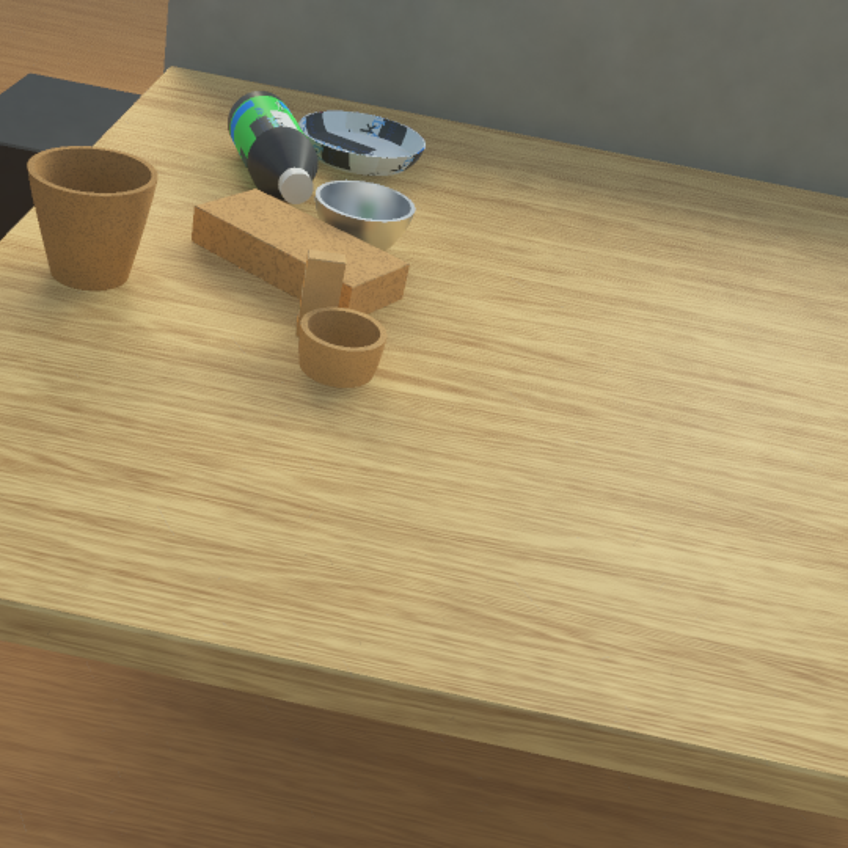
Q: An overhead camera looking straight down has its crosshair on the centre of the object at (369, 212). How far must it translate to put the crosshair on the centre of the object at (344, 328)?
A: 21.9 centimeters
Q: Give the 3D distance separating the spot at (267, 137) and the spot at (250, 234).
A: 16.4 centimeters
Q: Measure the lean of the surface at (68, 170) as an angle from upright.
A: 10 degrees
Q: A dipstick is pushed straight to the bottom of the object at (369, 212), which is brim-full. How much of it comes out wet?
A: 4.2 centimeters
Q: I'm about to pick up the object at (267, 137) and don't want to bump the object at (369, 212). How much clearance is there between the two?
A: 1.4 centimeters
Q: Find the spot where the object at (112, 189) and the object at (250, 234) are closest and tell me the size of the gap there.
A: 7.1 centimeters
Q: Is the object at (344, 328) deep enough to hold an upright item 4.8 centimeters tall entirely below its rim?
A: no
